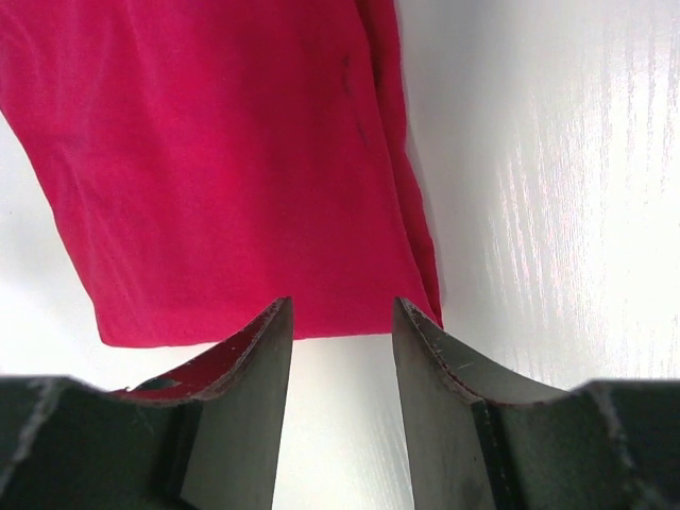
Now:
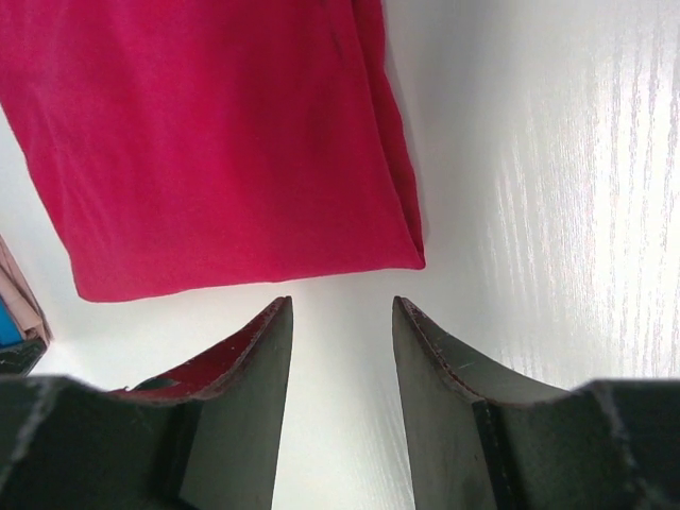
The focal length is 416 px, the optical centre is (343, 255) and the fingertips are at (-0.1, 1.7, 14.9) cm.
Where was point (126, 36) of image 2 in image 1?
[157, 112]
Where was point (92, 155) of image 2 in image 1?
[121, 218]
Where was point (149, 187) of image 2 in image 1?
[176, 252]
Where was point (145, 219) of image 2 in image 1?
[170, 279]
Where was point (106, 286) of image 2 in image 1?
[129, 334]
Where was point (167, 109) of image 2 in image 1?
[195, 182]
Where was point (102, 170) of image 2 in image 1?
[130, 232]
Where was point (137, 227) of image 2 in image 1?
[163, 286]
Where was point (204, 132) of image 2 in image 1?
[231, 205]
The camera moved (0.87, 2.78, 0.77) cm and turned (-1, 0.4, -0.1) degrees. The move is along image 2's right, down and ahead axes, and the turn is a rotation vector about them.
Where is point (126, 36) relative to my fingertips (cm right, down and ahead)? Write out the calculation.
Same point in image 1: (157, 112)
Lens distortion: small
With the camera's turn undone = (157, 112) rotated by (1, -0.4, 0.1) degrees = (153, 103)
Disparity in y = 103 - 36 = 67 px
Pixels from centre = 103 - 255 = -152 px
Depth = (focal length * move down - pixels from centre * move ahead) / disparity = (416 * 2.78 - (-152) * 0.77) / 67 = (1156.48 - (-117.04)) / 67 = 1273.52 / 67 = 19.0 cm
Right of the camera = (x - centre x) * depth / focal length = (126 - 343) * 19.0 / 416 = -9.9 cm
Down from the camera = (y - centre y) * depth / focal length = (36 - 255) * 19.0 / 416 = -10.0 cm
Offset = (right, down, depth) - fingertips = (-9.9, -10.0, 19.0) - (-0.1, 1.7, 14.9) = (-9.8, -11.7, 4.1) cm
Between the fingers? no
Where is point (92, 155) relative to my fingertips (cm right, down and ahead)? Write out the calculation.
Same point in image 1: (121, 218)
Lens distortion: small
With the camera's turn undone = (121, 218) rotated by (1, -0.4, 0.1) degrees = (117, 210)
Disparity in y = 210 - 155 = 55 px
Pixels from centre = 210 - 255 = -45 px
Depth = (focal length * move down - pixels from centre * move ahead) / disparity = (416 * 2.78 - (-45) * 0.77) / 55 = (1156.48 - (-34.65)) / 55 = 1191.13 / 55 = 21.7 cm
Right of the camera = (x - centre x) * depth / focal length = (92 - 343) * 21.7 / 416 = -13.1 cm
Down from the camera = (y - centre y) * depth / focal length = (155 - 255) * 21.7 / 416 = -5.2 cm
Offset = (right, down, depth) - fingertips = (-13.1, -5.2, 21.7) - (-0.1, 1.7, 14.9) = (-13.0, -6.9, 6.8) cm
Between the fingers? no
